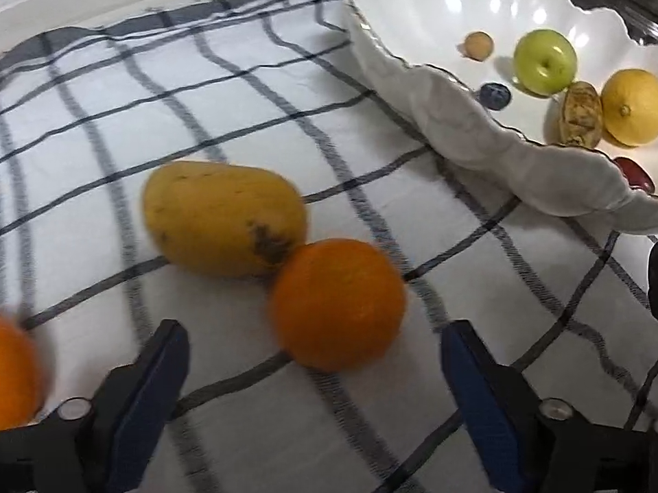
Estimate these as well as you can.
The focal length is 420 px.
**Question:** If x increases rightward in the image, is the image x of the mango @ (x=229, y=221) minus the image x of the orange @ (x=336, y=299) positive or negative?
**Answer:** Negative.

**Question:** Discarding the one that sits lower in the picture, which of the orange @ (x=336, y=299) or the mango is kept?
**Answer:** The mango.

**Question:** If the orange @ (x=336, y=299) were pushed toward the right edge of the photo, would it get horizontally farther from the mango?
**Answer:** Yes.

